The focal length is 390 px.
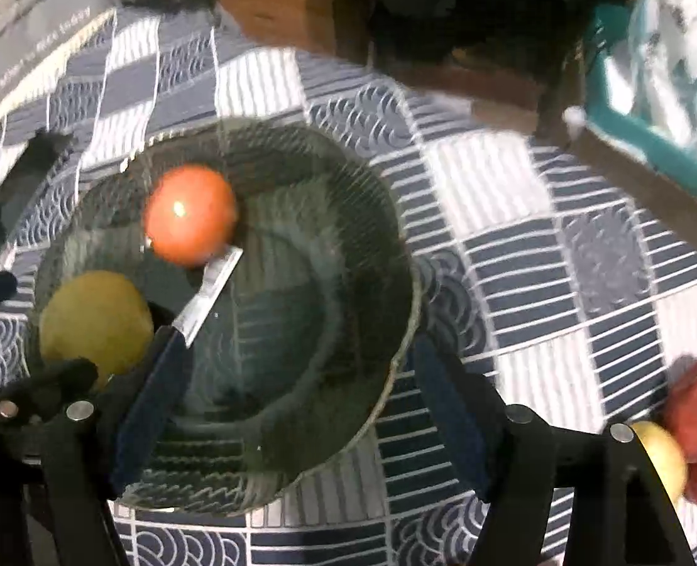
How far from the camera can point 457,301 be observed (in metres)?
0.214

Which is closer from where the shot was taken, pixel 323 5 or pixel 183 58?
pixel 183 58

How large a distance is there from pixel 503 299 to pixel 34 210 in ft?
1.297

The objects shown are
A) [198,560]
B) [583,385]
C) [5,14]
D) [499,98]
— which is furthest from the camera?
[499,98]

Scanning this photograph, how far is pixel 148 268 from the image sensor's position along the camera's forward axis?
25.4 centimetres

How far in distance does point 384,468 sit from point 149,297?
188 mm

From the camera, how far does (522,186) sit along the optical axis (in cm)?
23.6

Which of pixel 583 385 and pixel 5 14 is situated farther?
pixel 5 14

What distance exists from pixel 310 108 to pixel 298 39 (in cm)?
58.1

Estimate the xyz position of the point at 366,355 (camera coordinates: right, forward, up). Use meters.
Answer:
(0.010, 0.210, -0.040)

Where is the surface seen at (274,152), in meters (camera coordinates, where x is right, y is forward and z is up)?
(-0.054, 0.272, 0.096)

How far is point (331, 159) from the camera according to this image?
0.228 m

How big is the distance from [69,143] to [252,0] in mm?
611

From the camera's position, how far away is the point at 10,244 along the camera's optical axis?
10.07 inches

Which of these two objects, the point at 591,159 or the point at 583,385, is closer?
the point at 583,385

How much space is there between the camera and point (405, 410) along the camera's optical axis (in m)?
0.193

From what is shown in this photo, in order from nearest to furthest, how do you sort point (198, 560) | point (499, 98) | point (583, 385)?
1. point (198, 560)
2. point (583, 385)
3. point (499, 98)

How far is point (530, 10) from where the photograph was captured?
399 mm

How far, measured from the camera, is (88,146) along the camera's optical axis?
299 mm

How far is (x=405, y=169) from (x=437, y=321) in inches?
4.18

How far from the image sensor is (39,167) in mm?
286

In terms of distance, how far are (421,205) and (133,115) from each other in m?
0.284

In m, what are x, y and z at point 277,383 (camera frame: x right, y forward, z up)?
(-0.040, 0.219, -0.059)
